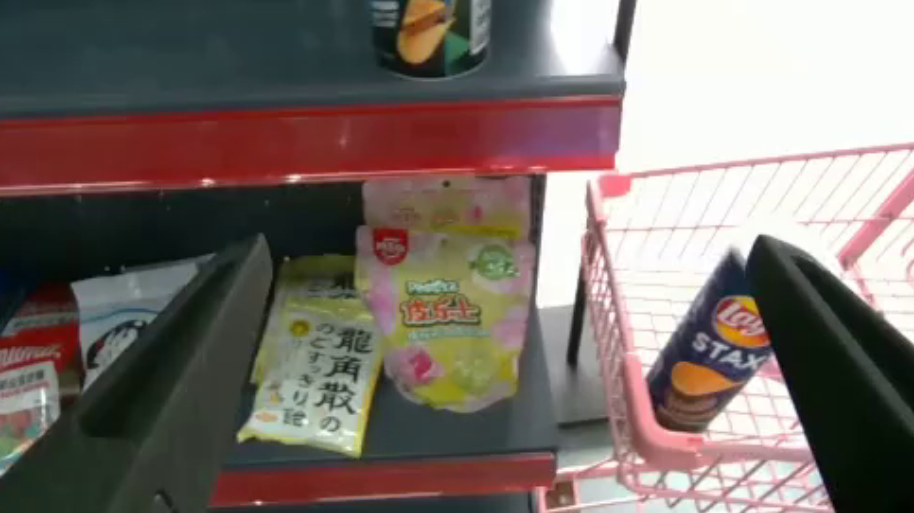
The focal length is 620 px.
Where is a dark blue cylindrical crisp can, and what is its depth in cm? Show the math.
Location: (716, 347)
Edge pixels: (680, 325), (754, 373)
Span in the image = √((754 − 680)² + (373 − 325)²) = 88 px
True span ≈ 6.3 cm
Distance = focal length × true span ÷ span in the image = 620 × 6.3 ÷ 88 = 44.4 cm
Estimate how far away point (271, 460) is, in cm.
64.0
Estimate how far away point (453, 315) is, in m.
0.600
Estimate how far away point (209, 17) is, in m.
0.411
